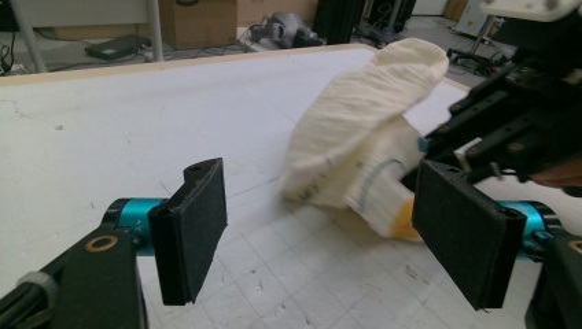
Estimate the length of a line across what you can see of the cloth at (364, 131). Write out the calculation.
Actual span: about 7.9 cm
Opposite edges: (300, 120), (416, 140)
Span in pixels = sqrt((416 - 300)^2 + (140 - 120)^2) = 118 px
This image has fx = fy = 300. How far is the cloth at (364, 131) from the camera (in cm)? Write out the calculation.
Distance from the camera = focal length * actual span / span in pixels = 300 * 7.9 / 118 = 20.1 cm
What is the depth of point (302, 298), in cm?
15.7
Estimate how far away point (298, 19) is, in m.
2.502
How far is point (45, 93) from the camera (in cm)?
27.8
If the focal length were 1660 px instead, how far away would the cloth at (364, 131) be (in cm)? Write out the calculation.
Distance from the camera = focal length * actual span / span in pixels = 1660 * 7.9 / 118 = 111.1 cm
